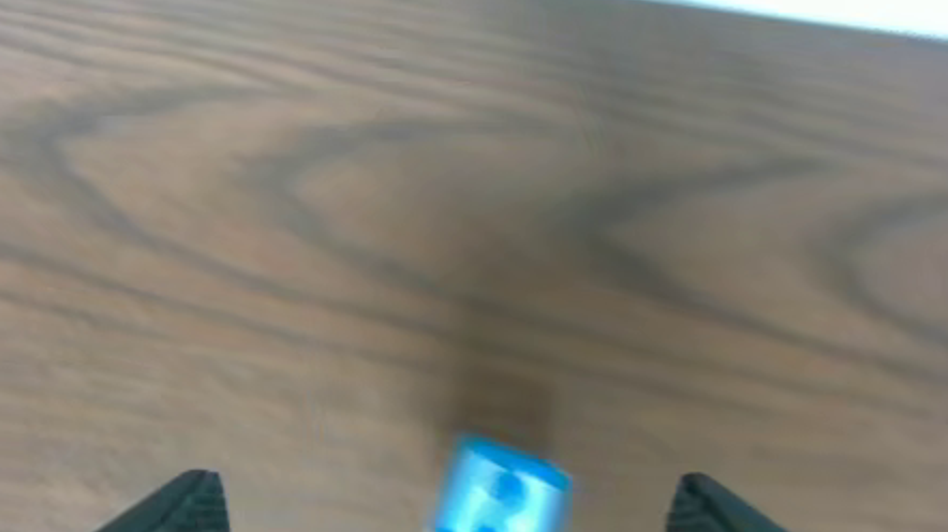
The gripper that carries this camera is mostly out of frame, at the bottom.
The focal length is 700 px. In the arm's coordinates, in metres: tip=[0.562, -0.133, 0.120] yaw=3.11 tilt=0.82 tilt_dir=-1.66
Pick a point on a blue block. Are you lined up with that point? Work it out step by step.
Blue block: at (505, 500)
Where the gripper would land if lowered vertically: (410, 520)
Error right in the image ≈ 0.024 m
Error up in the image ≈ 0.005 m
Image right, in the arm's axes = (cos(yaw), sin(yaw)) = (cos(3.11), sin(3.11)) = (-1.000, 0.032)
Image up, in the arm's axes = (-sin(yaw), cos(yaw)) = (-0.032, -1.000)
Move = error right × image right + error up × image up = 0.024 × (-1.000, 0.032) + 0.005 × (-0.032, -1.000) = (-0.024, -0.004) m
Target = tip + move = (0.562, -0.133) + (-0.024, -0.004) = (0.538, -0.137) m
Length of the move = √((-0.024)² + (-0.004)²) = 0.024 m
Lined up (within 0.02 m)? 0.024 ≥ 0.02, so no
